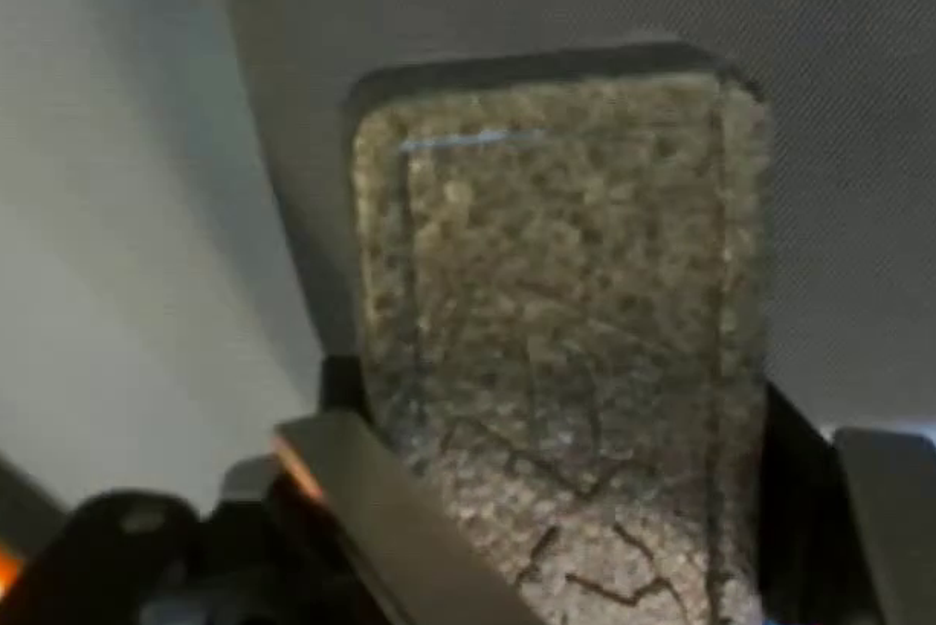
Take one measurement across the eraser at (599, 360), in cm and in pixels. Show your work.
Actual size ≈ 5.0 cm
Edges: (361, 360), (764, 360)
Apparent size = 764 - 361 = 403 px
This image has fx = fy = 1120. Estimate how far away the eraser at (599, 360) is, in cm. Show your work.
Distance = focal length × actual size / apparent size = 1120 × 5.0 / 403 = 13.9 cm
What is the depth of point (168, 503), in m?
0.114
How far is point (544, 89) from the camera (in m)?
0.135
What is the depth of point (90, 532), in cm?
11.0
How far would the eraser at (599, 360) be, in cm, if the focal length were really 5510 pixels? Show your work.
Distance = focal length × actual size / apparent size = 5510 × 5.0 / 403 = 68.4 cm
